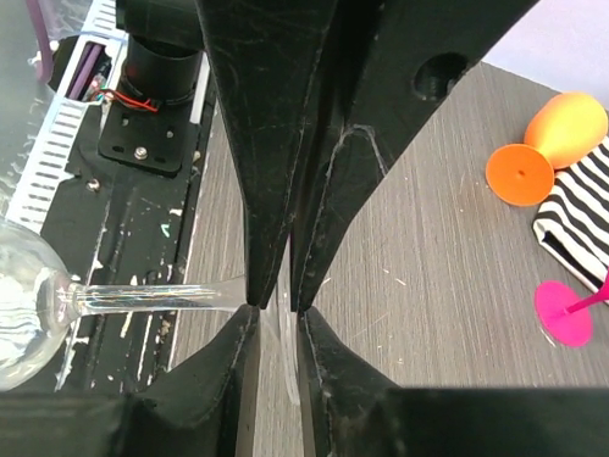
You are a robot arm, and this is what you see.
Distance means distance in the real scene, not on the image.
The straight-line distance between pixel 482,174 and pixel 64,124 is 460 mm.
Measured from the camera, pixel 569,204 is 607 mm away.
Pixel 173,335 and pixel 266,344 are 73 mm apart.
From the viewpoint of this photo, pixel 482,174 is 591 mm away.
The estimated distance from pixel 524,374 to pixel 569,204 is 254 mm.
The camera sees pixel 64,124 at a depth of 406 mm.
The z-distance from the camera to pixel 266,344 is 376 mm.
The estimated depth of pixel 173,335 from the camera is 353 mm.
